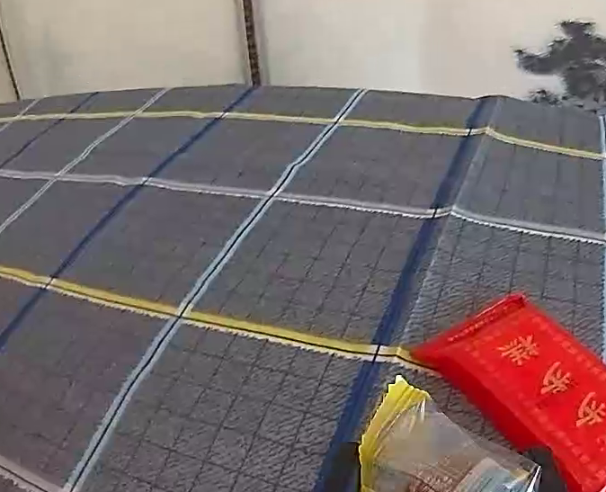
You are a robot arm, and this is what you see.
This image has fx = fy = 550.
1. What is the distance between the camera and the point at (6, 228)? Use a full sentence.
The camera is separated from the point at (6, 228) by 386 mm.
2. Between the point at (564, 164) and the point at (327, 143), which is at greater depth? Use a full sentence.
Of the two, the point at (564, 164) and the point at (327, 143), the farther is the point at (327, 143).
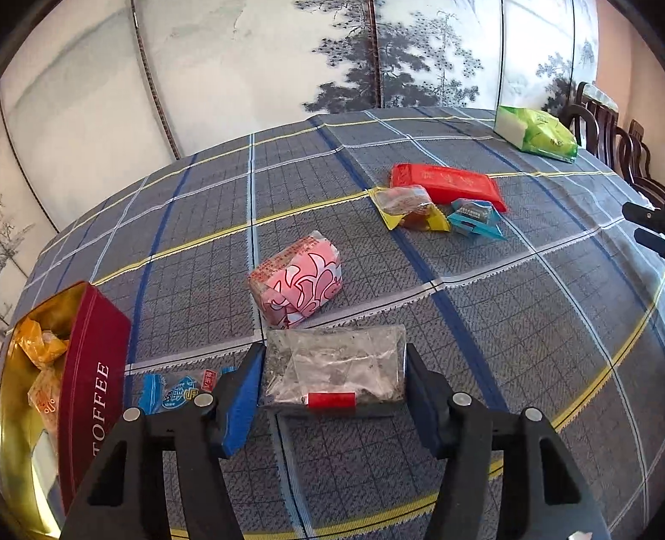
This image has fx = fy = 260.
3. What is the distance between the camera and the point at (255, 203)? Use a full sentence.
The camera is separated from the point at (255, 203) by 236 mm.
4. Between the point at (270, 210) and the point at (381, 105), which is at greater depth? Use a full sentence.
Of the two, the point at (270, 210) and the point at (381, 105), the farther is the point at (381, 105).
